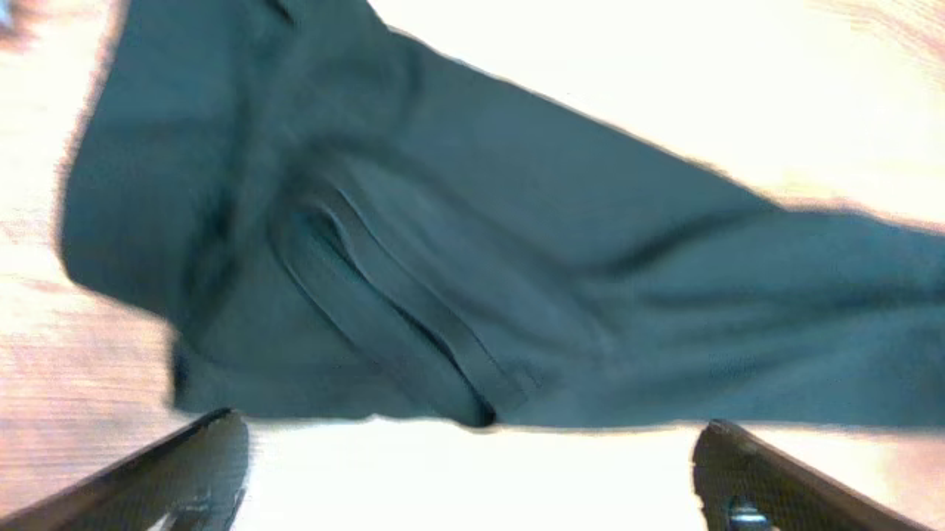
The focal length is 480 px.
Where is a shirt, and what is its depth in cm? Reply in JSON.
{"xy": [488, 280], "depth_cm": 25.9}
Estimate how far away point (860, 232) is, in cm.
34.2
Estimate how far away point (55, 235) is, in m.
0.201
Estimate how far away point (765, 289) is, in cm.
31.7
